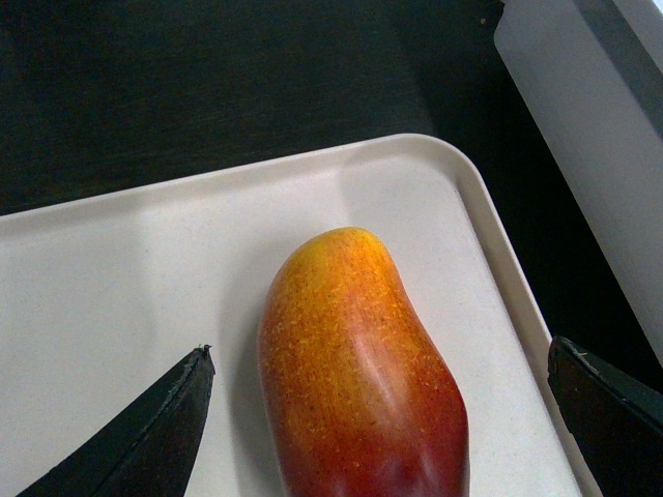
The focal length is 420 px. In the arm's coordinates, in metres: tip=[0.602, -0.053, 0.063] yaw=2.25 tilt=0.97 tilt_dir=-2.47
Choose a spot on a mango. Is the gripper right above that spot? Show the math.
Mango: at (362, 383)
Spot straight below the gripper: (372, 366)
Error right in the image: about -0.004 m
Error up in the image: about -0.005 m
Image right, in the arm's axes = (cos(yaw), sin(yaw)) = (cos(2.25), sin(2.25)) = (-0.628, 0.778)
Image up, in the arm's axes = (-sin(yaw), cos(yaw)) = (-0.778, -0.628)
Move = error right * image right + error up * image up = -0.004 * (-0.628, 0.778) + (-0.005) * (-0.778, -0.628) = (0.006, 0.000) m
Target = tip + move = (0.602, -0.053) + (0.006, 0.000) = (0.608, -0.053) m
Distance to move = sqrt(0.006^2 + 0.000^2) = 0.006 m
Lined up (within 0.02 m)? 0.006 < 0.02, so yes
